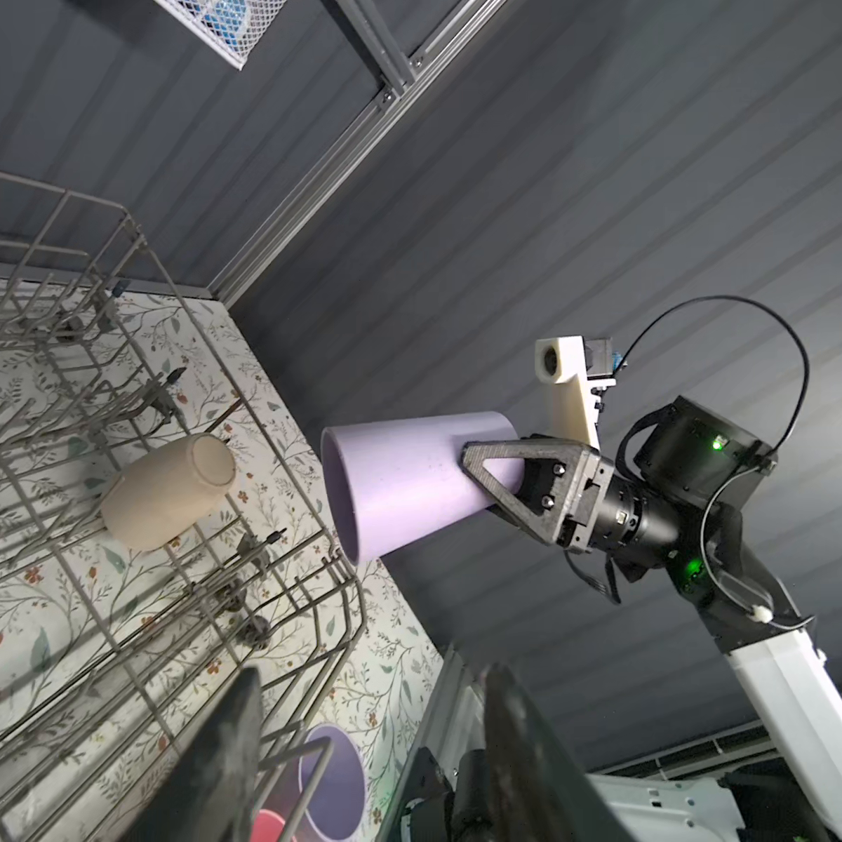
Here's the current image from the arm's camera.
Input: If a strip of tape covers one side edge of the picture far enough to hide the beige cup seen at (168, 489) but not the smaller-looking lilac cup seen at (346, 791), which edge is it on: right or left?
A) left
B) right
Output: A)
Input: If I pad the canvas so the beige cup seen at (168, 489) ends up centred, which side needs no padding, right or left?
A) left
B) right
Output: B)
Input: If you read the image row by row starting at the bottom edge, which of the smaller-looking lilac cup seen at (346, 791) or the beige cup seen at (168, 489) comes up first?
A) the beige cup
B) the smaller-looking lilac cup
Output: B)
